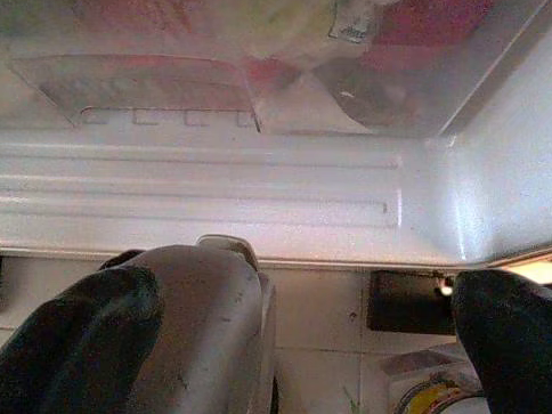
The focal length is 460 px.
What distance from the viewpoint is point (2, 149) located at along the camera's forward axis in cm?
43.4

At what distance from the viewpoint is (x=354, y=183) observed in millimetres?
426

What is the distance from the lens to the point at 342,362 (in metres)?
0.525

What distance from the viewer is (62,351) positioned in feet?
0.212

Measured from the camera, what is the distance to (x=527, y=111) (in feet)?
0.995

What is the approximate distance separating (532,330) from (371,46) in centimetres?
26.9

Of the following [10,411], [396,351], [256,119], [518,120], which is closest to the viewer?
[10,411]

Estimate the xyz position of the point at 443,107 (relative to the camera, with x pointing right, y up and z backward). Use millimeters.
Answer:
(137, 81, -382)

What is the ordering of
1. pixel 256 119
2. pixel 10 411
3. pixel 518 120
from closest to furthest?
1. pixel 10 411
2. pixel 518 120
3. pixel 256 119

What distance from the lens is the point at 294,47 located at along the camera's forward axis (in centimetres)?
31.5

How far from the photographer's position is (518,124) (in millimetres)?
316

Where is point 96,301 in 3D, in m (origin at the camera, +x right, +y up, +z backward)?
(-0.029, -0.015, -0.075)

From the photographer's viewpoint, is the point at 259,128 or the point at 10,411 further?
the point at 259,128

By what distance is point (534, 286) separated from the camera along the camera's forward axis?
8.2 cm

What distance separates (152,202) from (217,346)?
1.082 ft

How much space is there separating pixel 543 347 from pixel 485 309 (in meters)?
0.019

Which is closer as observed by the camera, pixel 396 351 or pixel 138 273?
pixel 138 273

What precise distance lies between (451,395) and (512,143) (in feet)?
0.586

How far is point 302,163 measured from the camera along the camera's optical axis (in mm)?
429

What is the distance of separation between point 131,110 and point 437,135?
27.2 cm

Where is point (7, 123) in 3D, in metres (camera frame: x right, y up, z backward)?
(-0.241, 0.074, -0.422)

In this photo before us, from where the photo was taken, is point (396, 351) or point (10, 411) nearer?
point (10, 411)

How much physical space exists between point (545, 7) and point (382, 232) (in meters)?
0.213
